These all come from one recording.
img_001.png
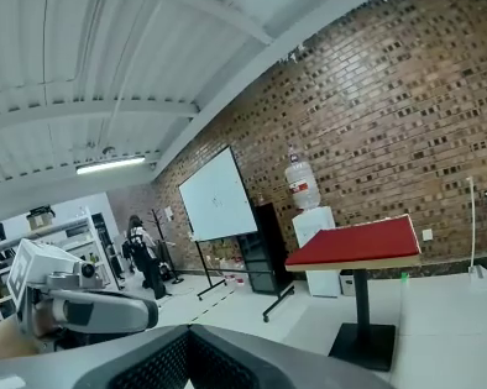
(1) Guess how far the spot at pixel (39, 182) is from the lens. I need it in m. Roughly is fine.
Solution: roughly 2.1 m
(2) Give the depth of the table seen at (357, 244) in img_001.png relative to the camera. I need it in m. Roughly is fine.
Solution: roughly 0.9 m
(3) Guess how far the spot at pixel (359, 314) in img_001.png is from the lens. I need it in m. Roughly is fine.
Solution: roughly 1.0 m
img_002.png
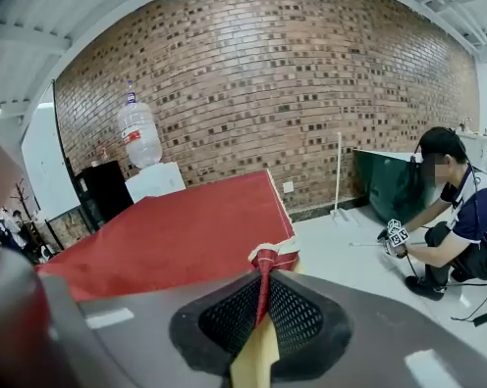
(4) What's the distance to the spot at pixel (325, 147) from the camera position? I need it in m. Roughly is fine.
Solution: roughly 1.1 m
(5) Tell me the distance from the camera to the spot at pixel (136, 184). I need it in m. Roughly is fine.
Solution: roughly 0.9 m
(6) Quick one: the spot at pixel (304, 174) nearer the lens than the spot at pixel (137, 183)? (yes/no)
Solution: no
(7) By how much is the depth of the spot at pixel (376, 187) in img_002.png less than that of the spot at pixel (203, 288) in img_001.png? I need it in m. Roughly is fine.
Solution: 1.9 m
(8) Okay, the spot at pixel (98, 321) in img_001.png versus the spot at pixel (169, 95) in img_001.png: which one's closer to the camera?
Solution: the spot at pixel (98, 321) in img_001.png
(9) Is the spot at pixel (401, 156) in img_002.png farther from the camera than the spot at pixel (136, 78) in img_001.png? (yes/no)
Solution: no
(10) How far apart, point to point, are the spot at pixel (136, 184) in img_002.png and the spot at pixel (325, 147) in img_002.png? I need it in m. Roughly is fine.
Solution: roughly 1.5 m
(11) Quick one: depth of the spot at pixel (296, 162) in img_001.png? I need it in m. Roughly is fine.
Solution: roughly 1.9 m
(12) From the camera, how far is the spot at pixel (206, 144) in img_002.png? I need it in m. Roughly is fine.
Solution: roughly 1.2 m
